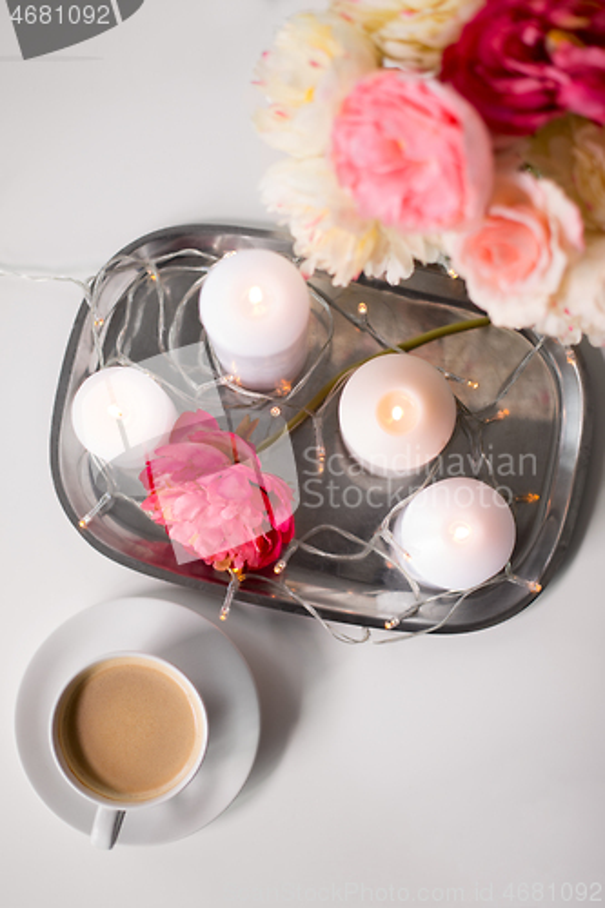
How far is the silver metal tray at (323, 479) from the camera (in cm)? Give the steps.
Opposite edges: (60, 367), (581, 490)
True size ≈ 37.5 cm
Size in the image = sqrt((581 - 60)^2 + (490 - 367)^2) = 535 px
Focal length ≈ 650 px
Depth = focal length * true size / size in the image = 650 * 37.5 / 535 = 45.6 cm
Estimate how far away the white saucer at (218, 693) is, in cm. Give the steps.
Opposite edges: (137, 597), (137, 845)
True size ≈ 17.3 cm
Size in the image = 845 - 597 = 248 px
Depth = focal length * true size / size in the image = 650 * 17.3 / 248 = 45.3 cm
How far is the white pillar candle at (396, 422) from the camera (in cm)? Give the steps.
Opposite edges: (395, 353), (395, 477)
True size ≈ 7.3 cm
Size in the image = 477 - 353 = 124 px
Depth = focal length * true size / size in the image = 650 * 7.3 / 124 = 38.3 cm
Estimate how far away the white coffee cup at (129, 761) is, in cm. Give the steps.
Opposite edges: (110, 657), (110, 848)
True size ≈ 12.8 cm
Size in the image = 848 - 657 = 191 px
Depth = focal length * true size / size in the image = 650 * 12.8 / 191 = 43.6 cm
